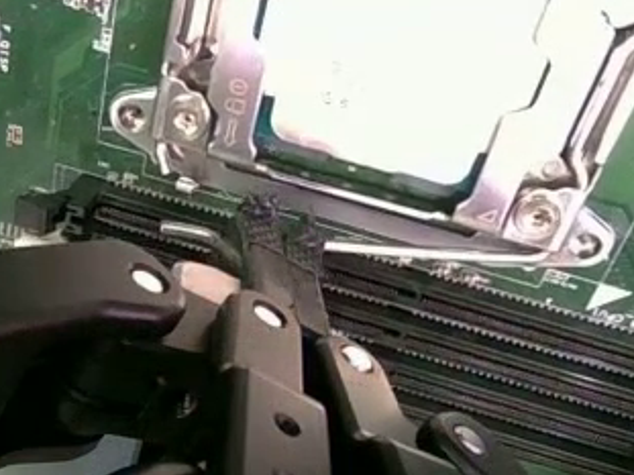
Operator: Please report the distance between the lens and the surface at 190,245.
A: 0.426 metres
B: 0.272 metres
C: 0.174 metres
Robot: C
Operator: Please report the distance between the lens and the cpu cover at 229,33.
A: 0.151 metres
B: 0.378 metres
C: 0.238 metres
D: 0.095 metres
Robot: A
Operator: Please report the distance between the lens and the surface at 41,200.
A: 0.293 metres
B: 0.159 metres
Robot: B
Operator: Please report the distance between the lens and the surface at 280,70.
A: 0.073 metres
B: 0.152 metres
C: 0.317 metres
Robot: B
